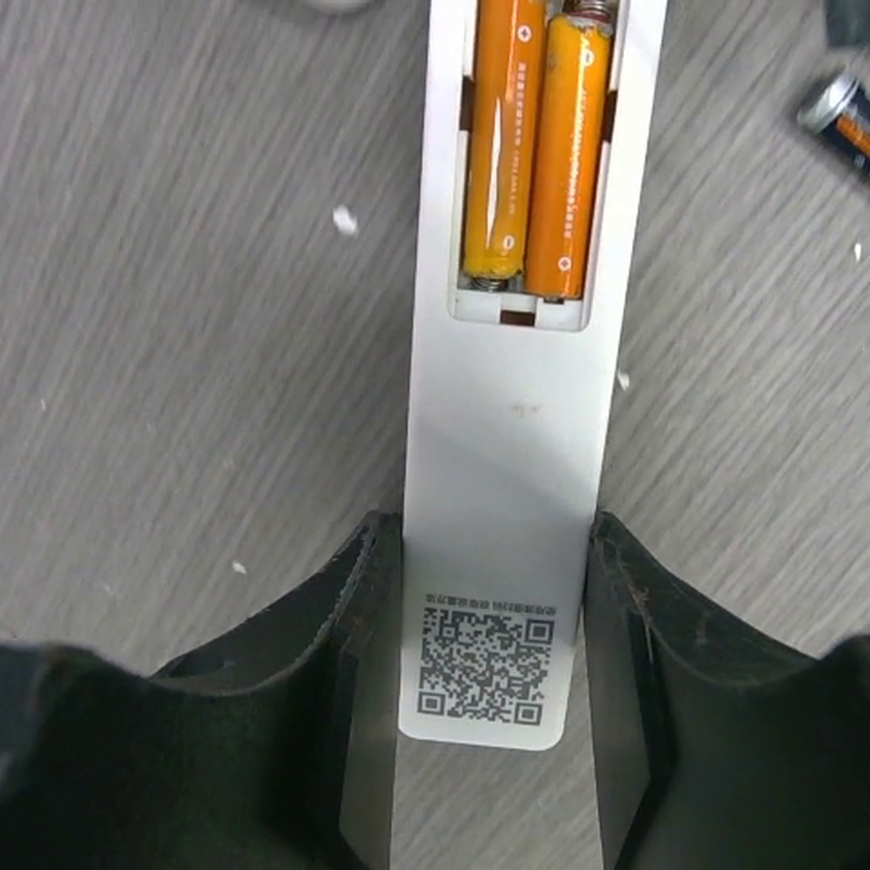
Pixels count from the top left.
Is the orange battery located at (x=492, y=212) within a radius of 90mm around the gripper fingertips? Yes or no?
yes
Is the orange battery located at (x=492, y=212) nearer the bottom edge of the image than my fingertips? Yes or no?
no
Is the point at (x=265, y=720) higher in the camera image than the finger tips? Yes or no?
no
